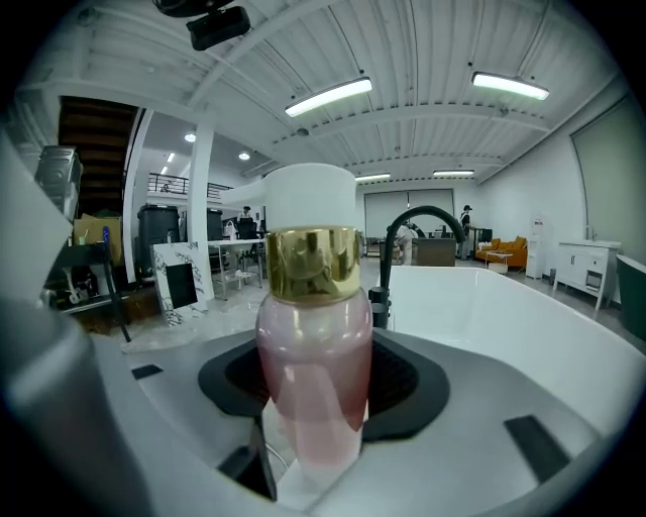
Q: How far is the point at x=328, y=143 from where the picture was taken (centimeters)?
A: The distance between the lens and the point at x=328, y=143 is 306.0 centimeters.
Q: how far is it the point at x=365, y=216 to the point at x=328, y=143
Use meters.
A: The point at x=328, y=143 lies at a distance from the point at x=365, y=216 of about 2.902 meters.
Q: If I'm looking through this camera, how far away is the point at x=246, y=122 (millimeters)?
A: Seen from the camera, the point at x=246, y=122 lies at a depth of 2042 millimeters.
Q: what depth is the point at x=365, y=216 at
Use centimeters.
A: The point at x=365, y=216 sits 531.4 centimeters from the camera.
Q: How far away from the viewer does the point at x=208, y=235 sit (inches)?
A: Relative to the camera, the point at x=208, y=235 sits at a depth of 82.5 inches.
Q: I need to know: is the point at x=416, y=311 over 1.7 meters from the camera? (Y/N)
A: N
